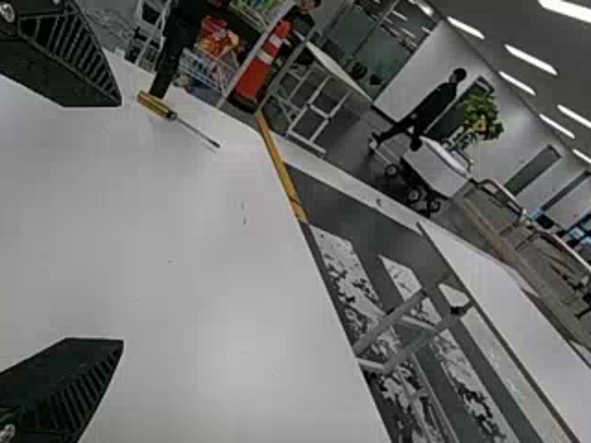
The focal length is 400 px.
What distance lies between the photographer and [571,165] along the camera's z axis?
7.436m

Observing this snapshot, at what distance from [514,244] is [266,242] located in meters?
6.551

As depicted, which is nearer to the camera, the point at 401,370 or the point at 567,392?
the point at 567,392

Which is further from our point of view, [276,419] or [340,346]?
[340,346]

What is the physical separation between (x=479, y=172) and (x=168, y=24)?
314.26 inches

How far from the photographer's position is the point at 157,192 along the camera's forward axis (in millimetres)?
561

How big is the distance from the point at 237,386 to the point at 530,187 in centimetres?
854.0

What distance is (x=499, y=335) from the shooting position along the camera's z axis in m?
1.083

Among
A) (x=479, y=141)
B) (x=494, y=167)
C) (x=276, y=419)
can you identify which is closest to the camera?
(x=276, y=419)

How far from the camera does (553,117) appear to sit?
24.007 feet

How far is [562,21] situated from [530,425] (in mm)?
4527

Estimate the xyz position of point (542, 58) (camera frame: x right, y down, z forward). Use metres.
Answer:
(3.524, -2.352, 5.941)

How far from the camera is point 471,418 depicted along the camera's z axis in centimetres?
219.3

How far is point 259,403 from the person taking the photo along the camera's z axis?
1.331ft

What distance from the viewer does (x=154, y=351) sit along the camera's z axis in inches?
14.60

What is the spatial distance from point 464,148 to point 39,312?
25.058 ft

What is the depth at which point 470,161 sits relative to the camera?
714.6cm

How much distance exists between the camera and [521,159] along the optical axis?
7614 millimetres

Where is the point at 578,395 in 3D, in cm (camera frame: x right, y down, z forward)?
(75.5, 46.7, 111.8)

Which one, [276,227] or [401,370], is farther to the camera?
[401,370]

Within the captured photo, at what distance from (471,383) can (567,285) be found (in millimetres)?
4255

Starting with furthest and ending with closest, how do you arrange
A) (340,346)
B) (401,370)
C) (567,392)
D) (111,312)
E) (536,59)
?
(536,59) > (401,370) > (567,392) > (340,346) > (111,312)

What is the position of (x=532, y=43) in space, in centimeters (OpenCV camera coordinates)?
(331.1, -250.3, 579.1)
